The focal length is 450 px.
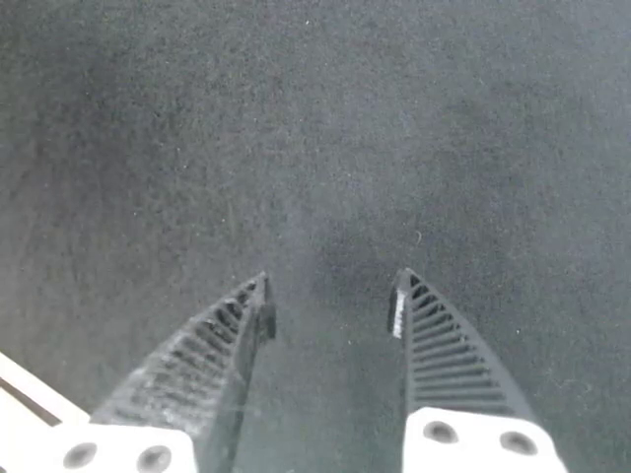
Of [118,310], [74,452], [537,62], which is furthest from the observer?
[537,62]

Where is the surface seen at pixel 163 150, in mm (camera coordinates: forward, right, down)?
(182, -59, -32)

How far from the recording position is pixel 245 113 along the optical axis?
0.618ft

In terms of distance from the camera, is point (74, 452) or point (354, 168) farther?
point (354, 168)

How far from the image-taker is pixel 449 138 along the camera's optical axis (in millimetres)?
197

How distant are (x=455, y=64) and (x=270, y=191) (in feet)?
0.34

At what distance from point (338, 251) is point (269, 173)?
0.04 meters

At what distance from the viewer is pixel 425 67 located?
202 millimetres

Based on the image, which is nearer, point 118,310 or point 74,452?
point 74,452

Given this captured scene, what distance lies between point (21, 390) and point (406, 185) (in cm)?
16.5

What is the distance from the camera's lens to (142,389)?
0.09 metres

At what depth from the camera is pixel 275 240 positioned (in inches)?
7.11

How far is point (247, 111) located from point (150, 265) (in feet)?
0.24

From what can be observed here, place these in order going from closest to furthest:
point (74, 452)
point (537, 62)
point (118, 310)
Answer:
point (74, 452) → point (118, 310) → point (537, 62)

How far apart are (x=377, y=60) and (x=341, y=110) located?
3.0cm

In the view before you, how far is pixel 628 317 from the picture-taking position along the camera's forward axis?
0.19m

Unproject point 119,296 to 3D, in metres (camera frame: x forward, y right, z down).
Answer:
(0.170, -0.072, 0.025)

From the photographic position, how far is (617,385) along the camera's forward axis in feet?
0.61

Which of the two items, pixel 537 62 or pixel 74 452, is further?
pixel 537 62

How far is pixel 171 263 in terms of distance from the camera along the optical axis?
0.571 feet

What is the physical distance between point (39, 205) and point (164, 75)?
0.07 meters

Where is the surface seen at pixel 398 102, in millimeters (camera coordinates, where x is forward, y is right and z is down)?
(198, 39, -56)

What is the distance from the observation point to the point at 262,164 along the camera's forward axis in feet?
0.61
